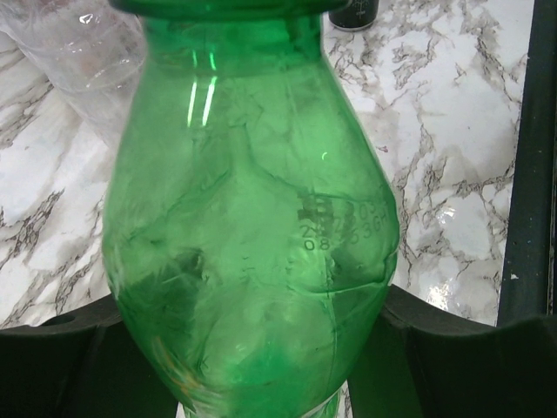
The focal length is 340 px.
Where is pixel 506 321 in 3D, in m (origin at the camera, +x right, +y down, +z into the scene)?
(0.155, 0.075, 0.232)

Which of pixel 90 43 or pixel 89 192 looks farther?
pixel 89 192

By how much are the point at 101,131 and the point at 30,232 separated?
0.453 feet

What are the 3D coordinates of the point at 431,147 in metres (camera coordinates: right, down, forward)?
(0.135, -0.059, 0.304)

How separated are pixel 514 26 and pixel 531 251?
0.271 meters

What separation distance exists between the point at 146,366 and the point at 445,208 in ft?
0.831

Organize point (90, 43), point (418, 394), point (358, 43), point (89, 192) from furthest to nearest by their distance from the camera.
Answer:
point (358, 43)
point (89, 192)
point (90, 43)
point (418, 394)

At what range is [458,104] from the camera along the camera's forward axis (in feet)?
1.069

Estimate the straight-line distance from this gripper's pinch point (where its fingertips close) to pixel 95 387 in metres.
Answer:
0.090

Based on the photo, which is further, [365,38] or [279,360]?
[365,38]

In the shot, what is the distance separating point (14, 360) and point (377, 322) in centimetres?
7.1

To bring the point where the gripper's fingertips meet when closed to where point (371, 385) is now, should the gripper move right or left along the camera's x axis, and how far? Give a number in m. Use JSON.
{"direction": "right", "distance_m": 0.030}

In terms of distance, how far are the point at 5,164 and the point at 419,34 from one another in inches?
18.27

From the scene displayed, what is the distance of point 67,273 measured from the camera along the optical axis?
0.276 meters

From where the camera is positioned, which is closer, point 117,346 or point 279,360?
point 279,360

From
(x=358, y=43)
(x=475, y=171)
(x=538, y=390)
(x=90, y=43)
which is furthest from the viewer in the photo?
(x=358, y=43)

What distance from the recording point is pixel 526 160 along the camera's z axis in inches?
11.61

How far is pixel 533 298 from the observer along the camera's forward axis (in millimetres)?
242

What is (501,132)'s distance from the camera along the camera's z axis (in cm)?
30.6

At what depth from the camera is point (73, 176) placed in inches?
12.84

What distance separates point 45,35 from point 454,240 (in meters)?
0.291

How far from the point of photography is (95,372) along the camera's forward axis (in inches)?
2.56

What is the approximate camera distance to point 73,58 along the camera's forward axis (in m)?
0.184

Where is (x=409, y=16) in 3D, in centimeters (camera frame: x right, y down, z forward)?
(15.3, -23.4, 40.0)

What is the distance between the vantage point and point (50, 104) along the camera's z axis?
382 millimetres

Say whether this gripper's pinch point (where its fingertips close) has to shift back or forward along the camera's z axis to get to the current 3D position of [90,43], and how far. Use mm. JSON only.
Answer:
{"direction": "forward", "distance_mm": 32}

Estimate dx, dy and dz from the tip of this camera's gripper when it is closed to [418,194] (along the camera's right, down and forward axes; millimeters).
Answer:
(120, -34, 133)
